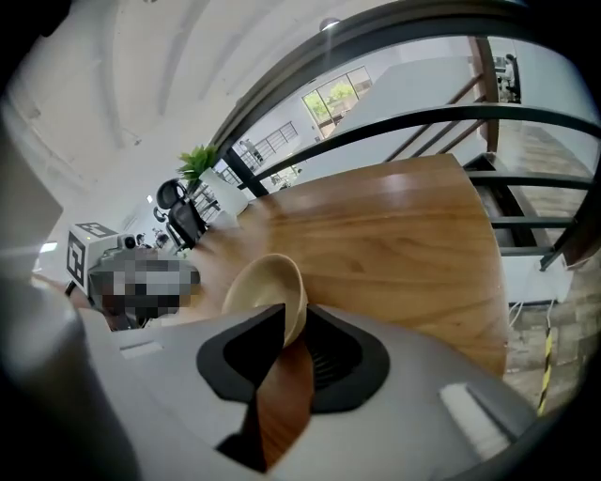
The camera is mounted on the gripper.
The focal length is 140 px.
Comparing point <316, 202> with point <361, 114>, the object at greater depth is point <361, 114>.
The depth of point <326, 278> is 6.5 inches.
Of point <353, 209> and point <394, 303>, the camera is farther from point <353, 209>.
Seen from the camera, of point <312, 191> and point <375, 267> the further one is point <312, 191>.
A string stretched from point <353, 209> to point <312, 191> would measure 5.5 inches.
